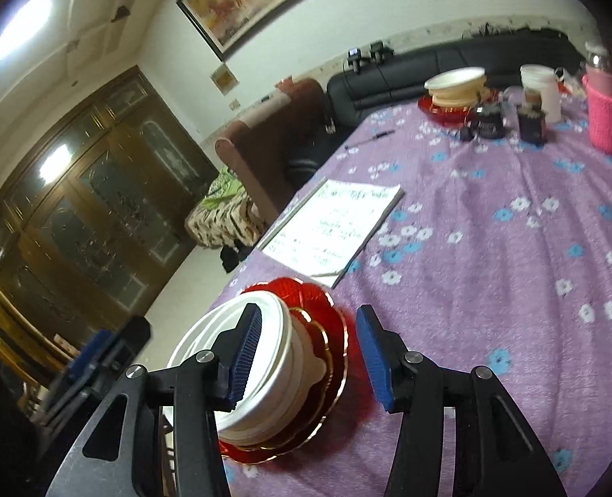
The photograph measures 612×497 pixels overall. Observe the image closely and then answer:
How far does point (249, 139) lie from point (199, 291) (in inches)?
56.94

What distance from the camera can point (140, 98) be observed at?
226.1cm

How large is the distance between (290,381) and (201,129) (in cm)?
340.9

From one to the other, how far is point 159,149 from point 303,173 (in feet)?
7.824

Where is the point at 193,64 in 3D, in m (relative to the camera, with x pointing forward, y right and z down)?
(1.927, -1.227, -2.014)

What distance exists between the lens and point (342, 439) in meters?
0.157

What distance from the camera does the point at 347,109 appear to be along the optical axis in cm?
142.4

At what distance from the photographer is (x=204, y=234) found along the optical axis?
7.831ft

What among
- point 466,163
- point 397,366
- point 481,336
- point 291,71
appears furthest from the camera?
point 291,71

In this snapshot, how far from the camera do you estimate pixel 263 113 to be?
131.2 centimetres

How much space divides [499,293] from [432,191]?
0.182 m

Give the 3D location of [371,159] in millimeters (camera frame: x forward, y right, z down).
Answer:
(469, 133, -183)

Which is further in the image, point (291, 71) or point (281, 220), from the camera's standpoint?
point (291, 71)

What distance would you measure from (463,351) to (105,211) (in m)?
3.175

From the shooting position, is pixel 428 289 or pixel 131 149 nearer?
pixel 428 289

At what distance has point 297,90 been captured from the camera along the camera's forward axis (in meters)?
1.472

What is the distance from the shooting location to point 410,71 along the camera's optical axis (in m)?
1.048

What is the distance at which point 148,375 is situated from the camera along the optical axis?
64mm

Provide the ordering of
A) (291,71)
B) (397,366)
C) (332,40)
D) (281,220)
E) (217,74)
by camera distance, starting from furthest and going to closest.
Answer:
(217,74) → (291,71) → (332,40) → (281,220) → (397,366)

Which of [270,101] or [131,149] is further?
[131,149]

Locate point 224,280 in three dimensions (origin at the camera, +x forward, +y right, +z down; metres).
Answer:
(1.966, -0.680, 0.267)

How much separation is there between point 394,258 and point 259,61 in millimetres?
2231

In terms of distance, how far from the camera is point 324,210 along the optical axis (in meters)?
0.407
